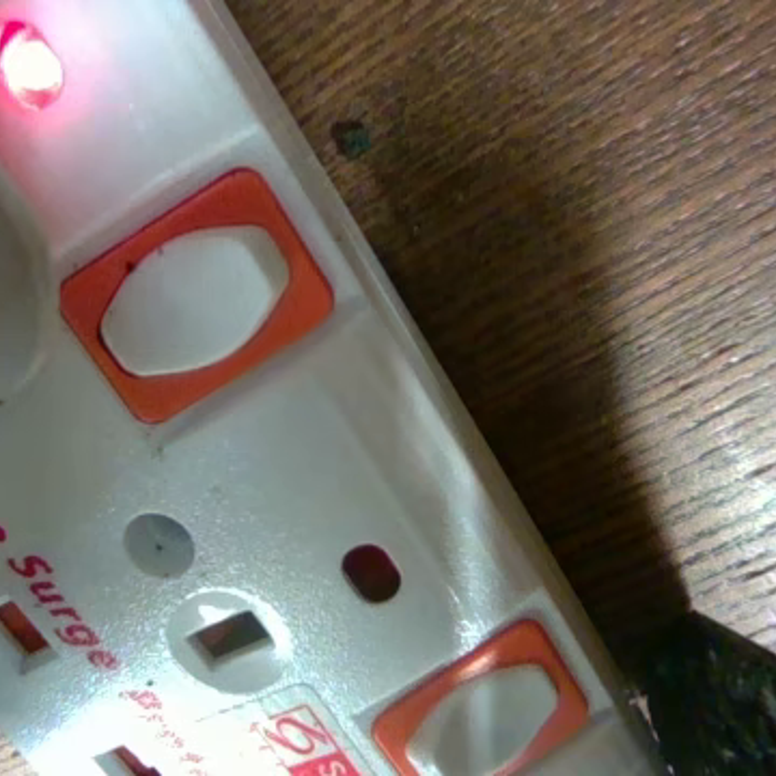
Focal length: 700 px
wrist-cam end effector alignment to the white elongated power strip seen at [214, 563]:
1.1cm to the left, 2.6cm up.
